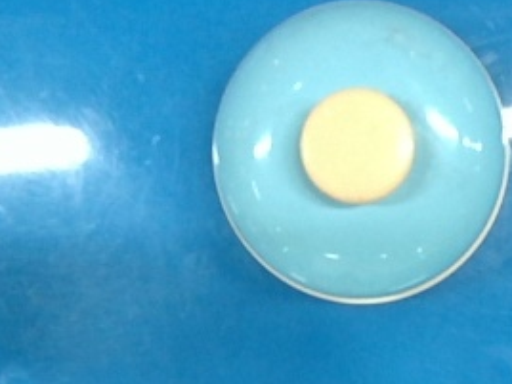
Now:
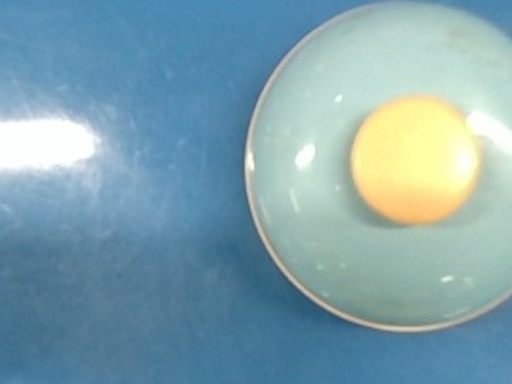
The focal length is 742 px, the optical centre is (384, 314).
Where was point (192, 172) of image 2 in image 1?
[167, 167]
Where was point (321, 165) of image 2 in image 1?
[277, 154]
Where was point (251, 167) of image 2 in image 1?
[217, 159]
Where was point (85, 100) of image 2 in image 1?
[65, 104]
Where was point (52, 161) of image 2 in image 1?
[38, 162]
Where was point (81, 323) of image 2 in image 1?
[71, 310]
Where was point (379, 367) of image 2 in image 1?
[347, 340]
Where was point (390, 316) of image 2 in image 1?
[348, 289]
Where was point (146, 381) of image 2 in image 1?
[134, 360]
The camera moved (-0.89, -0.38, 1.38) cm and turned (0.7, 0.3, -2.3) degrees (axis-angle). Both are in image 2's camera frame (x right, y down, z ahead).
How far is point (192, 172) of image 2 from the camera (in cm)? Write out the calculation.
In image 1: (167, 167)
Lens distortion: small
With the camera's turn undone = (167, 167) rotated by (-0.7, -0.3, 2.3) degrees = (169, 168)
Parallax in x = 169 - 192 = -23 px
Pixels from centre = 169 - 384 = -215 px
Depth = (focal length · move right - pixels from centre · move ahead) / parallax = (742 · (-0.89) - (-215) · 1.38) / (-23) = (-660.38 - (-296.7)) / (-23) = -363.68 / (-23) = 15.8 cm
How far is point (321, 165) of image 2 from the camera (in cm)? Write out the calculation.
In image 1: (277, 154)
Lens distortion: small
With the camera's turn undone = (277, 154) rotated by (-0.7, -0.3, 2.3) degrees = (280, 159)
Parallax in x = 280 - 321 = -41 px
Pixels from centre = 280 - 384 = -104 px
Depth = (focal length · move right - pixels from centre · move ahead) / parallax = (742 · (-0.89) - (-104) · 1.38) / (-41) = (-660.38 - (-143.52)) / (-41) = -516.86 / (-41) = 12.6 cm
